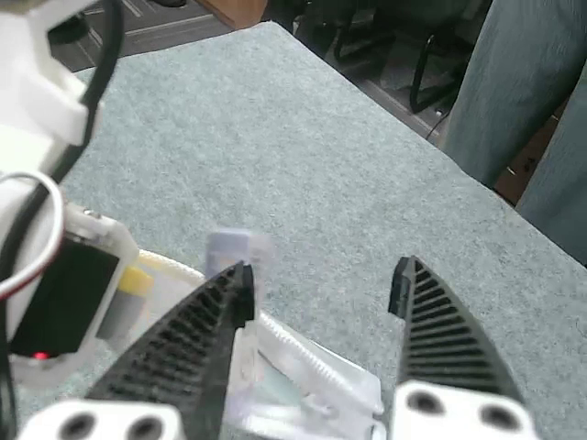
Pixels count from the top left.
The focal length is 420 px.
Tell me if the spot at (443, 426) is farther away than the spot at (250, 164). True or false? false
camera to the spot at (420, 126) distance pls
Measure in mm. 1496 millimeters
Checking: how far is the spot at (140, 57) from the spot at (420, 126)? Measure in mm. 1143 millimeters
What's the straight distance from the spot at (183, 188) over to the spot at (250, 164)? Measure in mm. 81 millimeters
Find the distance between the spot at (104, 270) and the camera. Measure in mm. 159 millimeters
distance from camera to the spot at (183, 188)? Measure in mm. 442 millimeters
